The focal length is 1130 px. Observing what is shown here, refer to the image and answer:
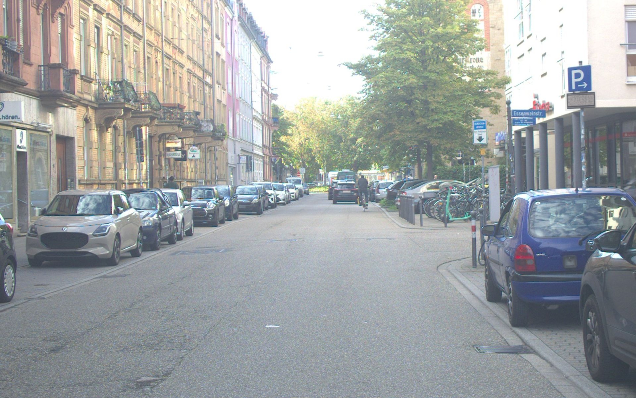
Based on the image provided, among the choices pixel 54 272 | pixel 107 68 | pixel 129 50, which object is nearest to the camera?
pixel 54 272

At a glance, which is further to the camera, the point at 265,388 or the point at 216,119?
the point at 216,119

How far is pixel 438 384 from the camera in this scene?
8.61 meters

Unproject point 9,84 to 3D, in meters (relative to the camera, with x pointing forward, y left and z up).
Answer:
(28.66, 7.73, 2.77)

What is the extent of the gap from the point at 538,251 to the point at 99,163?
31.6 meters

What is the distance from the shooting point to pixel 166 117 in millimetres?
49212

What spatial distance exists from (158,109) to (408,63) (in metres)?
13.2

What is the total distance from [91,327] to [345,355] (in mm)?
3383

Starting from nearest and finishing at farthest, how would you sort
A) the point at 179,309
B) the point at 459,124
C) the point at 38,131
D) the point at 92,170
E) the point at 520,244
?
the point at 520,244
the point at 179,309
the point at 38,131
the point at 92,170
the point at 459,124

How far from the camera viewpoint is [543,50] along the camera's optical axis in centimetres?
4238

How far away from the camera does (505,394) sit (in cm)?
824

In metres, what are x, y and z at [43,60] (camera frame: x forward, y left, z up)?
(33.70, 8.08, 3.95)

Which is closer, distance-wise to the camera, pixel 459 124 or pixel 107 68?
pixel 107 68

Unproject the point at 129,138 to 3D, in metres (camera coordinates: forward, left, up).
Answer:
(46.38, 7.62, 2.30)

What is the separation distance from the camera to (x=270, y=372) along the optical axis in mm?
8997

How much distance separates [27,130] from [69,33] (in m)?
6.95

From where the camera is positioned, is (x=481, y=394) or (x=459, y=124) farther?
(x=459, y=124)

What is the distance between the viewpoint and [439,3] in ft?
179

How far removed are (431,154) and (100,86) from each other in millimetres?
25241

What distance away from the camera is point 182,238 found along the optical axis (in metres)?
29.2

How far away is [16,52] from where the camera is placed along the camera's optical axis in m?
30.9

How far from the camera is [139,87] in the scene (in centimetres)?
4302

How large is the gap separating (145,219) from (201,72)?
147 feet
